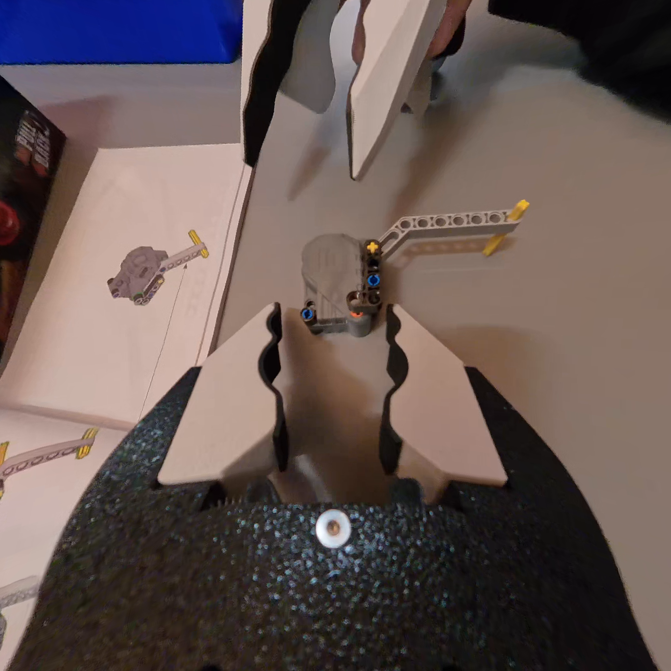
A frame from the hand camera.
Estimate the real-world distance between the surface at 473,249 and the surface at 243,464.
Answer: 6.2 inches
Estimate the real-world distance between the surface at 379,327 and the surface at 565,365.
Answer: 3.6 inches
Estimate the real-world distance between the surface at 225,287 and the surface at 550,278.
Answer: 7.2 inches
Say the depth of the surface at 565,365.
Answer: 5.4 inches
How far does the camera sit from the surface at 550,278?
Answer: 5.9 inches
Find the depth of the surface at 324,5.
Answer: 5.4 inches
Find the distance between the surface at 225,287 and the camera.
Answer: 6.7 inches
